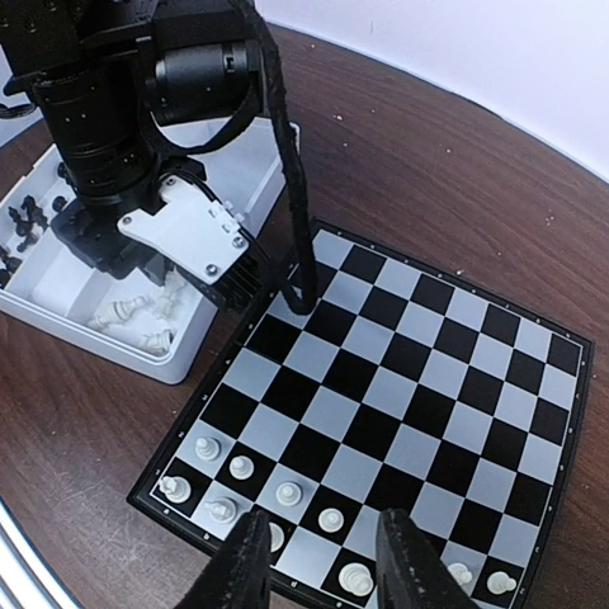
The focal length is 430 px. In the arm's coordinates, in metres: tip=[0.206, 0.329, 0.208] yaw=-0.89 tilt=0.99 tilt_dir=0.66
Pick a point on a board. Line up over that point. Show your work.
Board: at (425, 396)
Spot straight below the gripper: (316, 544)
Offset right in the image ≈ 0.080 m
Offset up in the image ≈ 0.102 m
Image right, in the arm's axes = (cos(yaw), sin(yaw)) = (cos(-0.89), sin(-0.89)) = (0.629, -0.777)
Image up, in the arm's axes = (-sin(yaw), cos(yaw)) = (0.777, 0.629)
Move = offset right * image right + offset up * image up = 0.080 * (0.629, -0.777) + 0.102 * (0.777, 0.629) = (0.130, 0.002) m
Goal = tip + move = (0.206, 0.329) + (0.130, 0.002) = (0.336, 0.331) m
Distance to move = sqrt(0.130^2 + 0.002^2) = 0.130 m
Lined up to begin with (within 0.02 m)? 0.130 >= 0.02, so no
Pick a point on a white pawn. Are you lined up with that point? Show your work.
White pawn: at (501, 584)
Spot straight below the gripper: (316, 544)
Offset right in the image ≈ 0.123 m
Offset up in the image ≈ -0.039 m
Image right, in the arm's axes = (cos(yaw), sin(yaw)) = (cos(-0.89), sin(-0.89)) = (0.629, -0.777)
Image up, in the arm's axes = (-sin(yaw), cos(yaw)) = (0.777, 0.629)
Move = offset right * image right + offset up * image up = 0.123 * (0.629, -0.777) + (-0.039) * (0.777, 0.629) = (0.047, -0.120) m
Goal = tip + move = (0.206, 0.329) + (0.047, -0.120) = (0.253, 0.209) m
Distance to move = sqrt(0.047^2 + (-0.120)^2) = 0.129 m
Lined up (within 0.02 m)? 0.129 >= 0.02, so no
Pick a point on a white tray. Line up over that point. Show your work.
White tray: at (55, 292)
Spot straight below the gripper: (316, 544)
Offset right in the image ≈ -0.240 m
Offset up in the image ≈ 0.194 m
Image right, in the arm's axes = (cos(yaw), sin(yaw)) = (cos(-0.89), sin(-0.89)) = (0.629, -0.777)
Image up, in the arm's axes = (-sin(yaw), cos(yaw)) = (0.777, 0.629)
Move = offset right * image right + offset up * image up = -0.240 * (0.629, -0.777) + 0.194 * (0.777, 0.629) = (0.000, 0.309) m
Goal = tip + move = (0.206, 0.329) + (0.000, 0.309) = (0.206, 0.638) m
Distance to move = sqrt(0.000^2 + 0.309^2) = 0.309 m
Lined up to begin with (within 0.02 m)? 0.309 >= 0.02, so no
